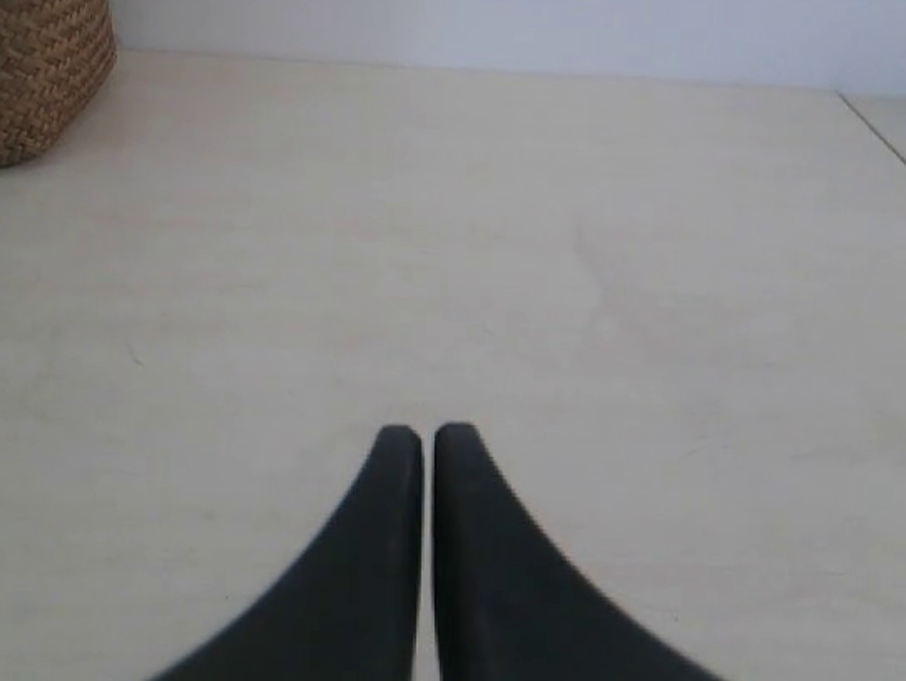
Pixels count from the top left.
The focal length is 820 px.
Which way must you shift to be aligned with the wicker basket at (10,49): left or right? Left.
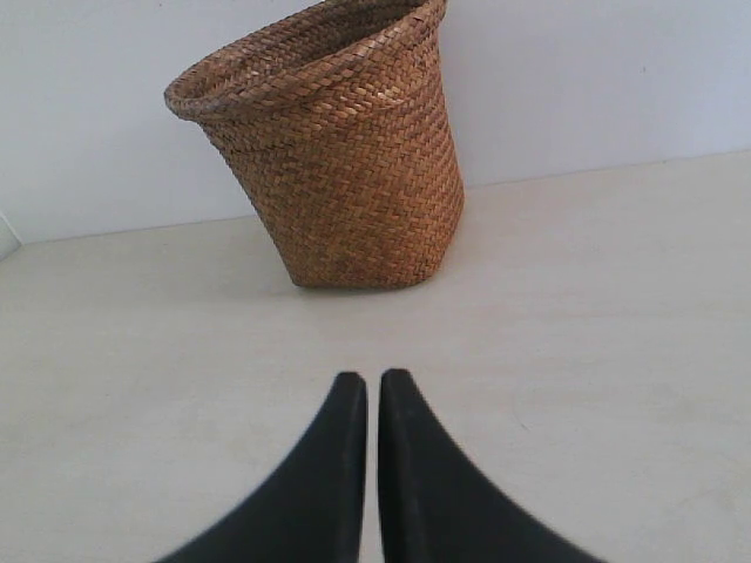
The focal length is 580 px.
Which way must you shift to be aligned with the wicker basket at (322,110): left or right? Left.
